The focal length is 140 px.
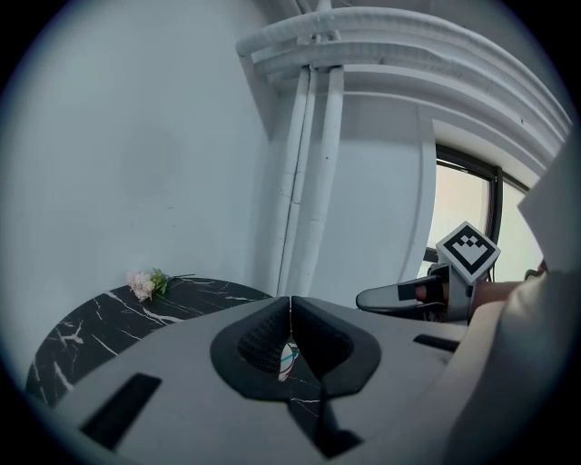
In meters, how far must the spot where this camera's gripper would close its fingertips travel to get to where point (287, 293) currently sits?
0.790

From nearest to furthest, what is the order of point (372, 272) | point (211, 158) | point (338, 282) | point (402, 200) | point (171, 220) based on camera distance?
point (171, 220)
point (211, 158)
point (402, 200)
point (372, 272)
point (338, 282)

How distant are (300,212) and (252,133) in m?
0.646

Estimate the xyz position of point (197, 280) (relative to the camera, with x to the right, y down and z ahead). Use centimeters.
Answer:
(-41.9, 22.1, 53.0)

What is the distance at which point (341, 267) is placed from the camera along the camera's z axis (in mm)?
875

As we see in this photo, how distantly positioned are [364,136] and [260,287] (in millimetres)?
1378

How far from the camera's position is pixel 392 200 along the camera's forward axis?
0.716 m

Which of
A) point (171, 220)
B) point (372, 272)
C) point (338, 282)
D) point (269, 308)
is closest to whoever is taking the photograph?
point (269, 308)

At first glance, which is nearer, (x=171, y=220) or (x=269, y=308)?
(x=269, y=308)

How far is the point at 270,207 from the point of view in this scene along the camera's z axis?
3.330 feet

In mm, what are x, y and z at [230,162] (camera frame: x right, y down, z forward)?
(-355, -405, 718)

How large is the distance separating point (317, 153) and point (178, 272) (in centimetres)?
95.3

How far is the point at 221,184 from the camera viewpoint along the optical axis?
710 mm

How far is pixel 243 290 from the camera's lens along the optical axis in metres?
0.537

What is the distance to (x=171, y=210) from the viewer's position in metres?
0.481

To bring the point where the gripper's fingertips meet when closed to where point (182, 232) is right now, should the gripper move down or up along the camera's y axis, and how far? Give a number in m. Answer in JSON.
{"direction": "up", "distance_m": 0.045}

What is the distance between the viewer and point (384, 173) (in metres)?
0.718

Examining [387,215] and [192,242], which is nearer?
[192,242]

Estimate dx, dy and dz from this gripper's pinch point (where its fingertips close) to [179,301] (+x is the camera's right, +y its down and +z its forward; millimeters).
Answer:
(-400, 197, 264)

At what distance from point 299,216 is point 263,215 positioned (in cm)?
39.3

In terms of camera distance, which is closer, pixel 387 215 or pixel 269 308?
pixel 269 308

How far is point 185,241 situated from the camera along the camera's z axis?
0.572m

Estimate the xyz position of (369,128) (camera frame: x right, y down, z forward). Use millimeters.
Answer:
(520, -683, 714)

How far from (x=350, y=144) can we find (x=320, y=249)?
2.413ft

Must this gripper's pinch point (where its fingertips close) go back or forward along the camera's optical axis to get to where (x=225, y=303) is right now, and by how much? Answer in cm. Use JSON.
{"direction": "forward", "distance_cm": 32.5}

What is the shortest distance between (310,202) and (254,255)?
2.131ft

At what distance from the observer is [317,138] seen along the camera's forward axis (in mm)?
681
